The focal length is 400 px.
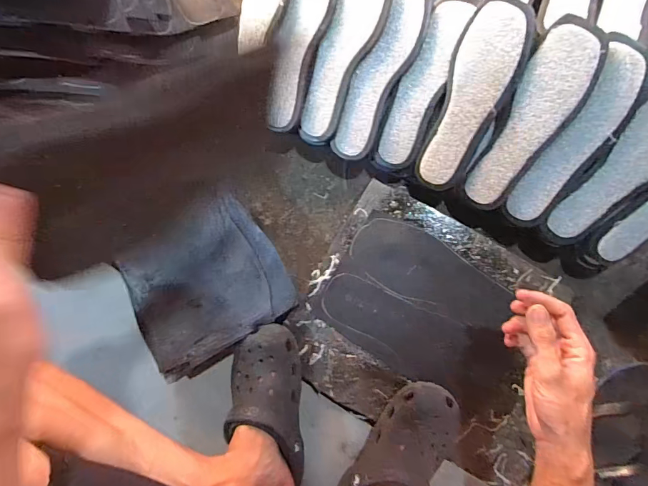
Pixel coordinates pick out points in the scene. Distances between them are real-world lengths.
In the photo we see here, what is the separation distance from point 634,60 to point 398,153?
29.4cm

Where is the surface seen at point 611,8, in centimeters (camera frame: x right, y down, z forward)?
(37.7, -30.8, 50.7)

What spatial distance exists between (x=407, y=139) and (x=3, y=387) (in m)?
0.51

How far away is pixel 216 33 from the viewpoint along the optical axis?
62.7 cm

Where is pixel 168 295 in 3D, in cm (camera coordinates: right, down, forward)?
(-21.6, 7.3, 56.2)

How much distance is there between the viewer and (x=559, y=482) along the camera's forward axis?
1.242 ft

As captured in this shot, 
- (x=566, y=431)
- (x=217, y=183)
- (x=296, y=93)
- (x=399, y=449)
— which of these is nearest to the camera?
(x=566, y=431)

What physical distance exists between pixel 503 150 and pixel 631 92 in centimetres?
15.1

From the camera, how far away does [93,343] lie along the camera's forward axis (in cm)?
62.2

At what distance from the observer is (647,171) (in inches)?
19.15

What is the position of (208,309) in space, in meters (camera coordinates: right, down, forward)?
(-0.161, 0.093, 0.562)

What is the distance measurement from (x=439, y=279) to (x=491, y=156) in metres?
0.18

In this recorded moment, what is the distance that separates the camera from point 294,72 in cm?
56.0

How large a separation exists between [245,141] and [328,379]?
0.39 m

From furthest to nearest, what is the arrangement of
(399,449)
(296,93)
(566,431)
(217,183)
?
1. (217,183)
2. (296,93)
3. (399,449)
4. (566,431)

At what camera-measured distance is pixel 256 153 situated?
65.5 centimetres

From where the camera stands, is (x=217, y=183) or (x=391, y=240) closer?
(x=391, y=240)

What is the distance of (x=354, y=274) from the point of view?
0.57m

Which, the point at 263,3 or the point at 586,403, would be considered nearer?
the point at 586,403

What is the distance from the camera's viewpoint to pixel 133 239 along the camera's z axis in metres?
0.57

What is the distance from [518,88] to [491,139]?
2.71 inches

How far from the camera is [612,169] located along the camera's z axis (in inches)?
19.58
